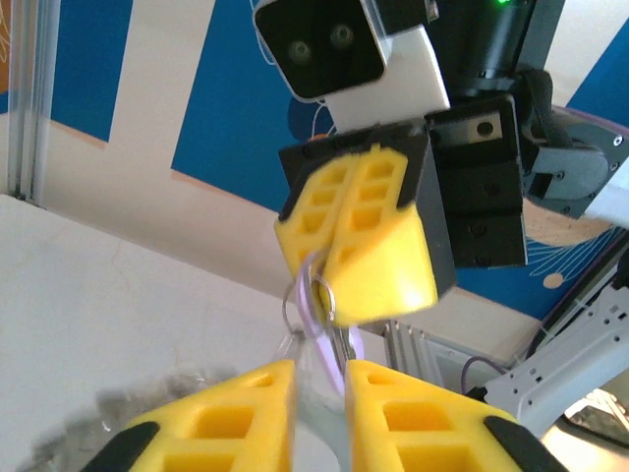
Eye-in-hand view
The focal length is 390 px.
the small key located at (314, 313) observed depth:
10.8 cm
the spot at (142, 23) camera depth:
56.9 cm
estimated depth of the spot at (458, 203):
16.2 cm
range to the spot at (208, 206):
70.1 cm
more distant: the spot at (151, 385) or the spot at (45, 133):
The spot at (45, 133)
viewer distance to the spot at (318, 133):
63.0 cm
